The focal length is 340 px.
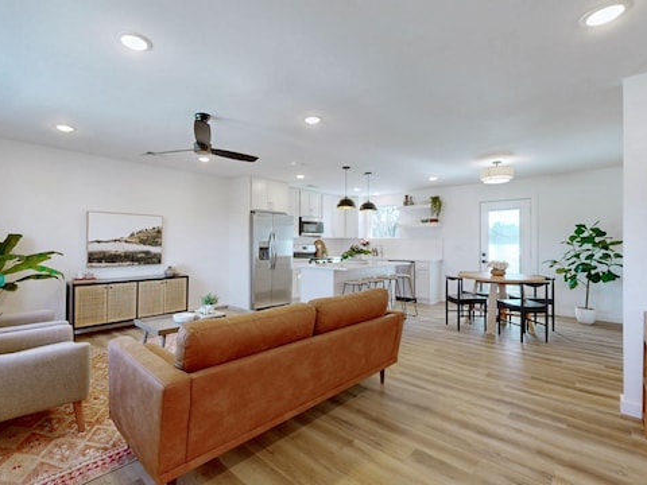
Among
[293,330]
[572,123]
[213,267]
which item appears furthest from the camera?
[213,267]

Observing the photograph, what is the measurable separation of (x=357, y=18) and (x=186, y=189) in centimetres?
472

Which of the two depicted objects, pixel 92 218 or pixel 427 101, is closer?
pixel 427 101

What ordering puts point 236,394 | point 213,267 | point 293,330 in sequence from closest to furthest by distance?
1. point 236,394
2. point 293,330
3. point 213,267

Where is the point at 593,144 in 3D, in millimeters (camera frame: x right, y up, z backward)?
(3283, 1200, -4499)

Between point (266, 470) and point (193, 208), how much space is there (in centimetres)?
487

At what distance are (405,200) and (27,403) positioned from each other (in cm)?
734

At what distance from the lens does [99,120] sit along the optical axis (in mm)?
3305

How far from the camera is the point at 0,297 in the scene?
388 cm

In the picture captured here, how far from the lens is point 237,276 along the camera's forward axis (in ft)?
20.8

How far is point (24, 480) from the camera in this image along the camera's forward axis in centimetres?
173

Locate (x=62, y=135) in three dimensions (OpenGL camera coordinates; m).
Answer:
(-3.10, 1.27, -3.75)

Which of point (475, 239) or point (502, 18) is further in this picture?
point (475, 239)

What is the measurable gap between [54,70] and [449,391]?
4082mm

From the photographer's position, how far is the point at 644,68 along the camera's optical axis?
2.60 m

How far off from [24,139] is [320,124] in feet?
12.1

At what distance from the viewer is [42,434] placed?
85.0 inches

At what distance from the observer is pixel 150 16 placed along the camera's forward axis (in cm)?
180

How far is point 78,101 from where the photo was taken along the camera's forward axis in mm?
2841

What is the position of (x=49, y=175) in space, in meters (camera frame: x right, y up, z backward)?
(-3.68, 0.89, -4.23)

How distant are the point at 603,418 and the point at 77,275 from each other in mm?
5897

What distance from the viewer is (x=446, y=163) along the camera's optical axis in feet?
17.6

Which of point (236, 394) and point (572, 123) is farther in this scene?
point (572, 123)
